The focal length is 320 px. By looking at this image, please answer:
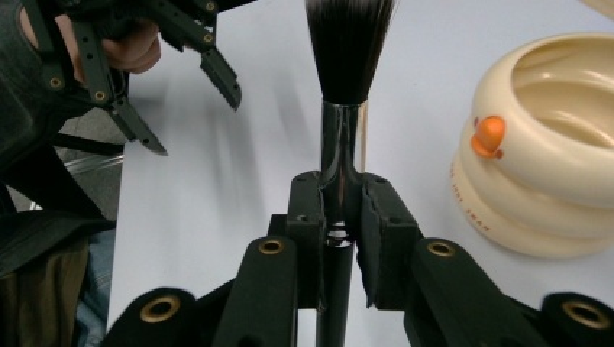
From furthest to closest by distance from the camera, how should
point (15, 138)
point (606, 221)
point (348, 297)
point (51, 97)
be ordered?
1. point (15, 138)
2. point (51, 97)
3. point (606, 221)
4. point (348, 297)

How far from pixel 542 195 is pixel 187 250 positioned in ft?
0.788

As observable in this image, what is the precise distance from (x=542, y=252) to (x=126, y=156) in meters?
0.365

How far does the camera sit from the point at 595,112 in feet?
0.630

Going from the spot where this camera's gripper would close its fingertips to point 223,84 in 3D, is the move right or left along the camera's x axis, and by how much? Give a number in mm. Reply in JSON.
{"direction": "left", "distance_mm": 65}

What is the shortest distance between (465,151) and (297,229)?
15.7cm

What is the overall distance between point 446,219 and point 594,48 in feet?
0.418

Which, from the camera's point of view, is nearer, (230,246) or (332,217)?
(332,217)

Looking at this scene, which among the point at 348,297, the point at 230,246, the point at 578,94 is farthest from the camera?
the point at 230,246

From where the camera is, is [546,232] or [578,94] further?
[578,94]

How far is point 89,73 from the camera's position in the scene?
0.189 m

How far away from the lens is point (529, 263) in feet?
0.654

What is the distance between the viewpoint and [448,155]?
256 millimetres

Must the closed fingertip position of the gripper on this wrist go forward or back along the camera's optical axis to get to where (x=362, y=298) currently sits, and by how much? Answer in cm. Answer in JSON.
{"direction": "forward", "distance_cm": 9.5}

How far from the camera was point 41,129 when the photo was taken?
307 mm

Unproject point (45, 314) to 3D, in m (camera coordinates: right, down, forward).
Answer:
(-0.255, 0.138, 0.305)

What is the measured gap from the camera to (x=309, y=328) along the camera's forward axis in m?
0.204

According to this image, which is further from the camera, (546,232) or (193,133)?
(193,133)

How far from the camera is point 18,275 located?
0.322m

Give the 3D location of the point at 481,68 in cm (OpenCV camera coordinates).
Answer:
(16.9, -10.1, 30.2)

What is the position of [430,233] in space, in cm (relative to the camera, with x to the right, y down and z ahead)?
(8.8, 4.3, 22.2)

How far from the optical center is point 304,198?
84 mm

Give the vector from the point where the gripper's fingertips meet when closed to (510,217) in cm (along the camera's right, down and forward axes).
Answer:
(10.6, 1.8, 6.4)

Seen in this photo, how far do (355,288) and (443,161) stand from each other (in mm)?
124

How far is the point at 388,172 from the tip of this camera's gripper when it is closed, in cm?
15.7

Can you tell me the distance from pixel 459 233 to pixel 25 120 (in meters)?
0.393

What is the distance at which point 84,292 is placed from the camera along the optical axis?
0.337 meters
